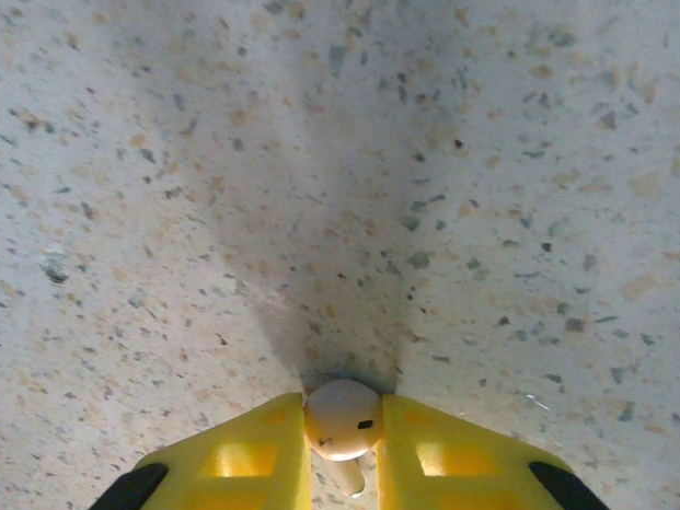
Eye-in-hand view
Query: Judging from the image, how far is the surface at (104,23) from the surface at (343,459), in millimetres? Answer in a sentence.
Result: Taking depth into account, the surface at (104,23) and the surface at (343,459) are 92 mm apart.
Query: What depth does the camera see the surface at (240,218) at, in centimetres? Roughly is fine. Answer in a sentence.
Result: The z-distance from the camera to the surface at (240,218) is 8 cm.
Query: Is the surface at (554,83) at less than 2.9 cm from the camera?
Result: Nope.
